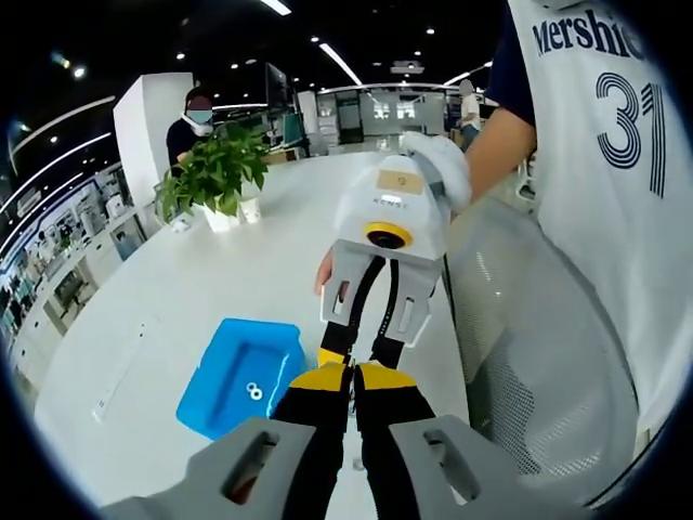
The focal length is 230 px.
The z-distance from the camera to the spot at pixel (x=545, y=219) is 21.5 centimetres.
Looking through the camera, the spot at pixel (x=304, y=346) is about 30.4 centimetres away.
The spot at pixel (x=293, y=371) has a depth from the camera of 25.2 centimetres.
